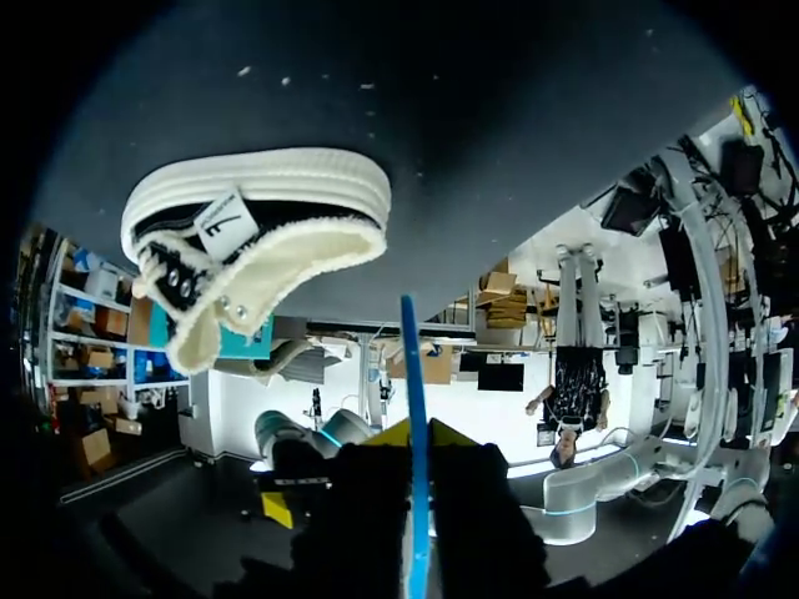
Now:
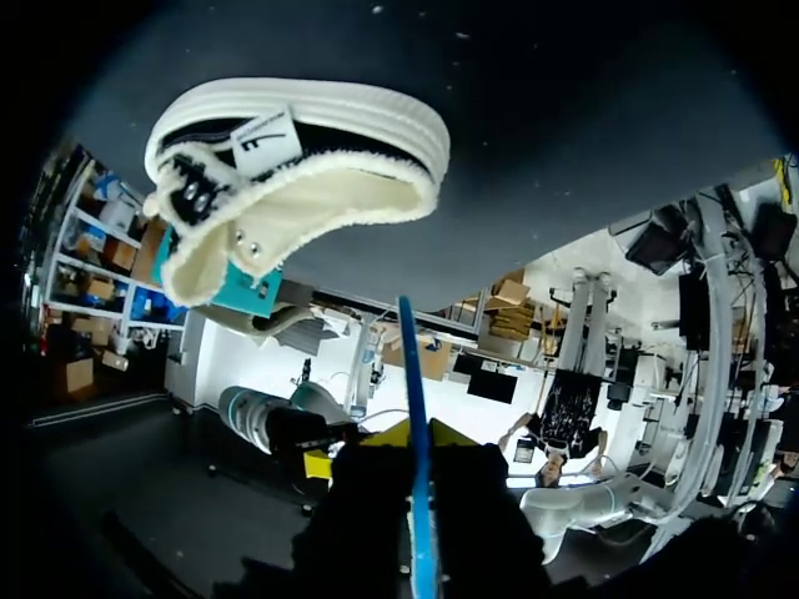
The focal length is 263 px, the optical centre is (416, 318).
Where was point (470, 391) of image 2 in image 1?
[480, 387]
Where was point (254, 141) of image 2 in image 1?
[215, 226]
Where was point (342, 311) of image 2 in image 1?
[338, 336]
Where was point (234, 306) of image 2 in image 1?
[233, 355]
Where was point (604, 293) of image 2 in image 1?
[591, 264]
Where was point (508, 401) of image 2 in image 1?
[520, 388]
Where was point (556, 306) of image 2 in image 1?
[546, 286]
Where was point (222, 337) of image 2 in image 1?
[228, 382]
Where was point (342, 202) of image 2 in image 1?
[306, 256]
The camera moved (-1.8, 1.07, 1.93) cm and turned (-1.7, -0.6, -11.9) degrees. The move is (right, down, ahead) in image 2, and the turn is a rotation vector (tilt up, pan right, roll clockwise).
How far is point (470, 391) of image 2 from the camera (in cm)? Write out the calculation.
Match in image 1: (480, 387)
Lens distortion: small
Corrected for the turn = (480, 387) rotated by (1.7, 0.6, 11.9) degrees = (468, 391)
Parallax in x = 468 − 470 = -2 px, too small to triangulate
Estimated depth ≈ 309.4 cm
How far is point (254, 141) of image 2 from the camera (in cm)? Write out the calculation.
Match in image 1: (215, 226)
Lens distortion: too large to triangulate
Estimated depth ≈ 8.9 cm
